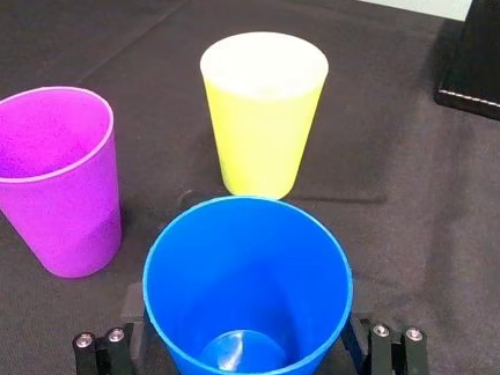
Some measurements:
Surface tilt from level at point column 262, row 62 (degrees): 76
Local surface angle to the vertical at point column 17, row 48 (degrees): 90
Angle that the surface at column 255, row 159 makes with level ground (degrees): 84
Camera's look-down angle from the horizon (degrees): 47
